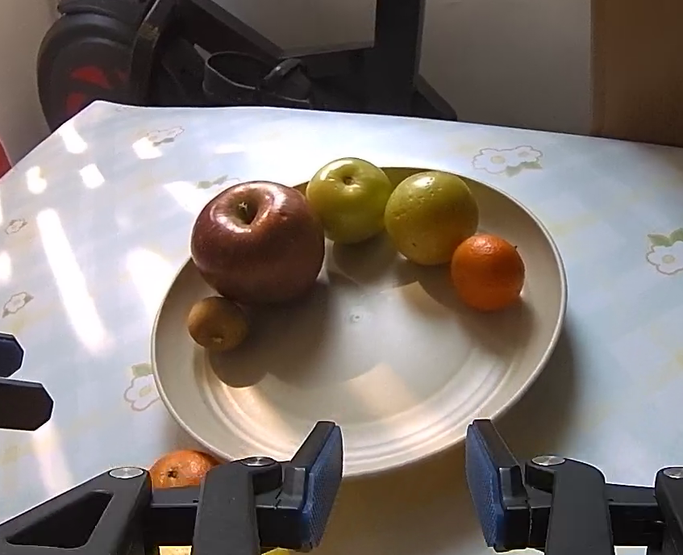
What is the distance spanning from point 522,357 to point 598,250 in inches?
3.63

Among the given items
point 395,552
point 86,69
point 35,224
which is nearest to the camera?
point 395,552

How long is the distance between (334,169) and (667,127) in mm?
250

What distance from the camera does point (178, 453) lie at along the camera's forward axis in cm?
23.4

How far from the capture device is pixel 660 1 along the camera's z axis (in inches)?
12.81

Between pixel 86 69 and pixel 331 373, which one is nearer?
pixel 331 373

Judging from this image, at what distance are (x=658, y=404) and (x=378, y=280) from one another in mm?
153

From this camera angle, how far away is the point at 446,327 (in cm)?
28.1

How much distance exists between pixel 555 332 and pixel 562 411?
3.5 centimetres

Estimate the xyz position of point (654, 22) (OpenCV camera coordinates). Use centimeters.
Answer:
(20.4, -17.3, 33.7)

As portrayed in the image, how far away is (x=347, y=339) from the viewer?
290 mm

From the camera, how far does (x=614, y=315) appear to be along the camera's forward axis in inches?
10.52

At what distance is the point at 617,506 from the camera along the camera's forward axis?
0.269ft

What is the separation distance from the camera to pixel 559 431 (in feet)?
0.757

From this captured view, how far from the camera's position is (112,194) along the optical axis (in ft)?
1.519

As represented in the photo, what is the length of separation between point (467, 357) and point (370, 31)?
0.967 meters

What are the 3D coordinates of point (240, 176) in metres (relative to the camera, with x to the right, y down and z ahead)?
(-0.074, -0.074, 0.434)

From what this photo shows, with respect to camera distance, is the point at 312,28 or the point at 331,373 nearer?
the point at 331,373

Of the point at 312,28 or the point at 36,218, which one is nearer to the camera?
the point at 36,218

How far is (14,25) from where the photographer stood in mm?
1129

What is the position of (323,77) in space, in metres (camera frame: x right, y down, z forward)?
(-0.030, -0.294, 0.861)

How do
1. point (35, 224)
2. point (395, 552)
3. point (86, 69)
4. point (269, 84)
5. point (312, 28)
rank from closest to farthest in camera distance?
1. point (395, 552)
2. point (35, 224)
3. point (269, 84)
4. point (86, 69)
5. point (312, 28)

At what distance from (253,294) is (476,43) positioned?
2.938 feet
